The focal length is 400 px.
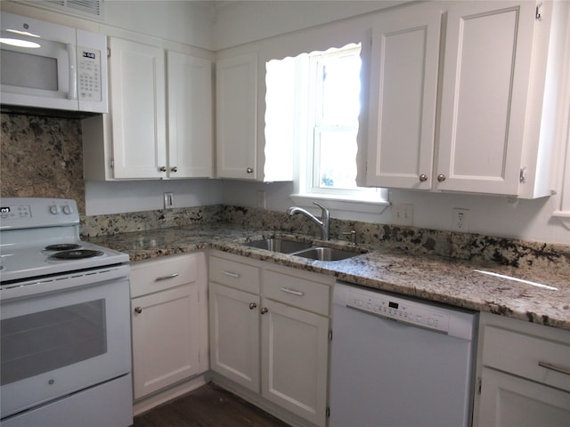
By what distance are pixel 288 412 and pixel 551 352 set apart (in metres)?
1.38

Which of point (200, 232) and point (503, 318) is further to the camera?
point (200, 232)

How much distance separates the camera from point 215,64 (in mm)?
2877

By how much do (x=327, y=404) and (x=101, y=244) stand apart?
1502mm

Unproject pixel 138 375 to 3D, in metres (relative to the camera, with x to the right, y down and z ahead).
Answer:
(-0.79, 0.87, 2.17)

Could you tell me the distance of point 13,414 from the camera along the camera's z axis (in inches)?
66.3

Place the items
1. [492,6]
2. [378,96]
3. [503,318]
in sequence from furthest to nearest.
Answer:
[378,96]
[492,6]
[503,318]

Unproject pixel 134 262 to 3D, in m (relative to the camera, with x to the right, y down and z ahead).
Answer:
(-0.78, 0.26, 2.09)

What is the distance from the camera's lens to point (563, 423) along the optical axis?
50.1 inches

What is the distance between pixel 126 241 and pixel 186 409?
1037 mm

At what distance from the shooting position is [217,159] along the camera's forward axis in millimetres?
2891

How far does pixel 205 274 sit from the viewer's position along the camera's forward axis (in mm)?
2445

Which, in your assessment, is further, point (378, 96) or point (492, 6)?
point (378, 96)

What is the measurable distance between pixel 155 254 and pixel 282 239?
87 centimetres

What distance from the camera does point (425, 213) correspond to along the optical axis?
2.17 m

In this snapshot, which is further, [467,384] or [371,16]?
[371,16]

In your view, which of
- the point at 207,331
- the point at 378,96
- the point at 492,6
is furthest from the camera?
the point at 207,331

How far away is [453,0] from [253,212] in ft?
6.08

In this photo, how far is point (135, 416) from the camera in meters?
2.23

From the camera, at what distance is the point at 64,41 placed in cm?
198

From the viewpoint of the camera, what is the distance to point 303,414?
2043 millimetres

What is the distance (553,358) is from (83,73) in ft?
7.70

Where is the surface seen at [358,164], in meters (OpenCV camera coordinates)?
(0.39, -0.26, 2.11)
